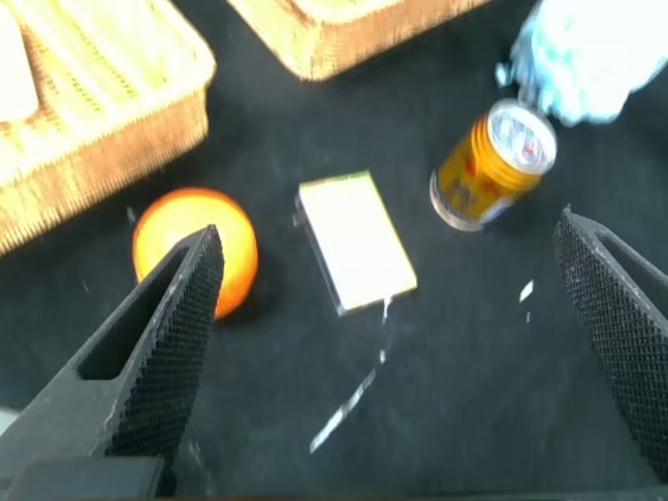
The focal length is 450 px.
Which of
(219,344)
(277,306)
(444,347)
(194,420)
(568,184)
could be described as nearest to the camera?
(194,420)

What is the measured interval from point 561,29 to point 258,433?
44.8 cm

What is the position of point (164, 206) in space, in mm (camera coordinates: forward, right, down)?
(260, -96, -25)

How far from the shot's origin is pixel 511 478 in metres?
0.312

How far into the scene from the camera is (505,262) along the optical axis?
1.280 feet

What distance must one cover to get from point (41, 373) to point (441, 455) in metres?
0.256

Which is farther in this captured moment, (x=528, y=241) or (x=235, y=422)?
(x=528, y=241)

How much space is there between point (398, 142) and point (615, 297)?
33.6 cm

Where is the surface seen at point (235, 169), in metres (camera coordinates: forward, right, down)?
(0.353, -0.076, -0.063)

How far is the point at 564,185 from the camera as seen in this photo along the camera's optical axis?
450mm

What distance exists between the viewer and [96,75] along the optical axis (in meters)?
0.344

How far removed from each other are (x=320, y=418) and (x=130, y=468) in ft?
0.810

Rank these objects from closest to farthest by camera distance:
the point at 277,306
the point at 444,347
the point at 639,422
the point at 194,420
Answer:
the point at 639,422 → the point at 194,420 → the point at 277,306 → the point at 444,347

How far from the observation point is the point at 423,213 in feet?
1.270

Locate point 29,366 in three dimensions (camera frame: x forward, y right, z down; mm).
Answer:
(264, -174, 67)

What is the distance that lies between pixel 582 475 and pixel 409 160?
0.286 m

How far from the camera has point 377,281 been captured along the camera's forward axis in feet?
1.079

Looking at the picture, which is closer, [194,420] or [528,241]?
[194,420]

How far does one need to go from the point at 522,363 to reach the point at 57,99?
1.324 ft

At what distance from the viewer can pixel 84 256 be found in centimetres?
29.7

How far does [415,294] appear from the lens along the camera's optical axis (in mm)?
352

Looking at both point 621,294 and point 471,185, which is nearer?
point 621,294

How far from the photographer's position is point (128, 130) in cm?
28.2
